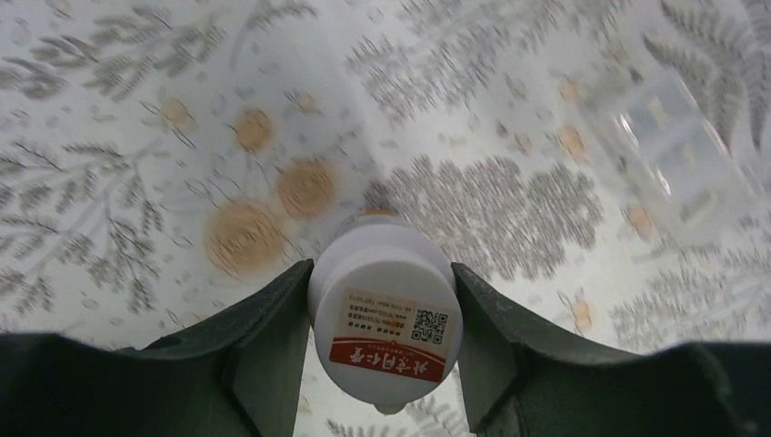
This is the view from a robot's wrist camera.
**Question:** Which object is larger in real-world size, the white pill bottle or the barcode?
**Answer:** The white pill bottle

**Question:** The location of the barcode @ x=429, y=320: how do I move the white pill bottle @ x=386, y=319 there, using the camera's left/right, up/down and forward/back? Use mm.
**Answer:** 11 mm to the right / 1 mm down / 1 mm forward

